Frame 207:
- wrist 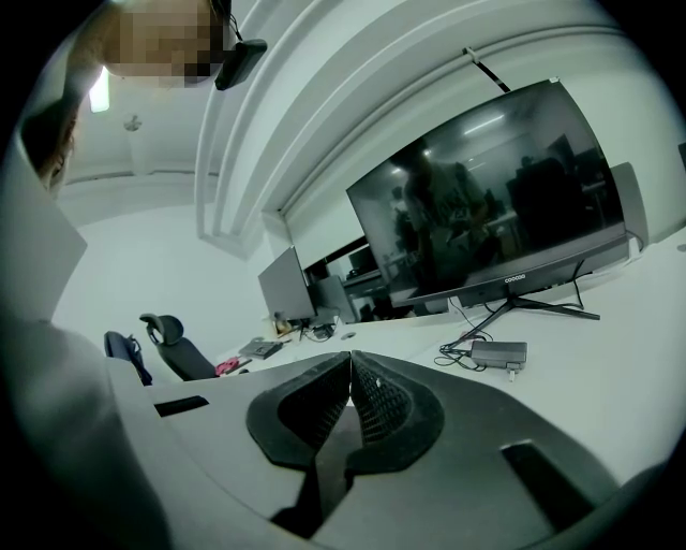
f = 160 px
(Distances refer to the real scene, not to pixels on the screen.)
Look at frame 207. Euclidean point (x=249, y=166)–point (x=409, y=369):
148 centimeters
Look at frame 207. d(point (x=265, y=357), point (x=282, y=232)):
106 centimeters
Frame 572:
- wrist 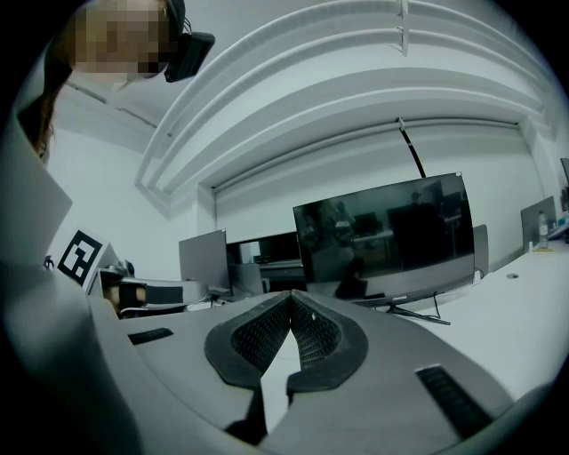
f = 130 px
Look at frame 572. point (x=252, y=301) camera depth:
8 centimeters
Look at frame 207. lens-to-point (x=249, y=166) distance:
97 centimeters
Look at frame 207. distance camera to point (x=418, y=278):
38 centimeters
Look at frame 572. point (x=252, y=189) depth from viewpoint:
109 centimeters
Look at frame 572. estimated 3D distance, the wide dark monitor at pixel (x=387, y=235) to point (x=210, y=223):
137 centimeters
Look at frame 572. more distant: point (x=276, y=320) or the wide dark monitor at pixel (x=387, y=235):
the wide dark monitor at pixel (x=387, y=235)
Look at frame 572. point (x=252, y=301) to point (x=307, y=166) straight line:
97 centimeters
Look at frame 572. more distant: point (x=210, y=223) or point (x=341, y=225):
point (x=210, y=223)
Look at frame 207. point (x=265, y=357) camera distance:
68 centimeters
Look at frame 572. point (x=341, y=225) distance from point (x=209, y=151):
125 centimeters
